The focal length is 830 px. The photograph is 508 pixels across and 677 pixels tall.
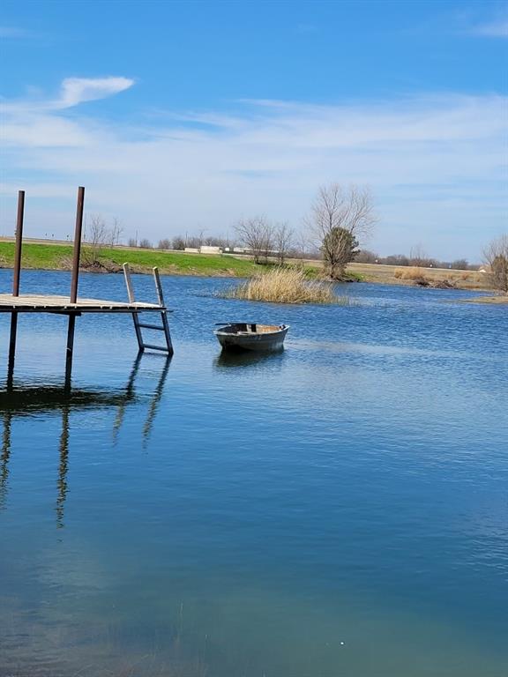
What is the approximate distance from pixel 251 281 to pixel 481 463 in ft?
108

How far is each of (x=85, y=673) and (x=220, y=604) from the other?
72.1 inches

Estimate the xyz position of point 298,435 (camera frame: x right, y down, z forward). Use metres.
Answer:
(0.83, 1.79, 15.33)

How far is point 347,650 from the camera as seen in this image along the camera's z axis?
730 centimetres

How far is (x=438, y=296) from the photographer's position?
241ft

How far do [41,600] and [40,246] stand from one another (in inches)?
2919

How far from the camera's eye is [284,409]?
17797mm

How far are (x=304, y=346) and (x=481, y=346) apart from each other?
8.31m

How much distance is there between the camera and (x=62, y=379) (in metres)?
19.6

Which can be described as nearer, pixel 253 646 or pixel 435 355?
pixel 253 646

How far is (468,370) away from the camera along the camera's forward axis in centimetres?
2625

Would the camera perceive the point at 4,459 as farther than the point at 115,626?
Yes

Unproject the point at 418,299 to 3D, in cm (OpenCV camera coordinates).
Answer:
(1332, -318, 6694)

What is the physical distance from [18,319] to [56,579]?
24958 mm

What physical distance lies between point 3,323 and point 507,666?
2517 cm

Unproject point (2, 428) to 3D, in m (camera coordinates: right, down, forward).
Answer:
(-4.40, 1.58, 14.43)

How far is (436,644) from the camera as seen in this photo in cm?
750

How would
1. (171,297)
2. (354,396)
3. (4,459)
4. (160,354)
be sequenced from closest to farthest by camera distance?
(4,459) → (354,396) → (160,354) → (171,297)

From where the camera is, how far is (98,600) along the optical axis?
25.3 ft

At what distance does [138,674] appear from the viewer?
641cm

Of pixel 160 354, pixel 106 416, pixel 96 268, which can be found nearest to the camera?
pixel 106 416

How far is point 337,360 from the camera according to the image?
26.9m

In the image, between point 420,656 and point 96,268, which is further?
point 96,268
